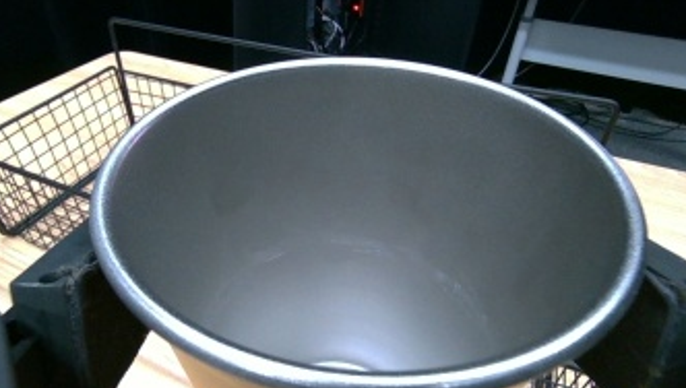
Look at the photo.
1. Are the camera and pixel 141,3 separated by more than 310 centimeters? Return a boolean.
False
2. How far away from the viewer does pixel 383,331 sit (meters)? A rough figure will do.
0.13
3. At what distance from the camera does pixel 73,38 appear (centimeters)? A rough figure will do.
117
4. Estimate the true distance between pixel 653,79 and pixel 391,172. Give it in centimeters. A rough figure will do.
176
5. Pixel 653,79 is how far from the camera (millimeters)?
1532
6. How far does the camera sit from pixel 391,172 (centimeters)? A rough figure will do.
11
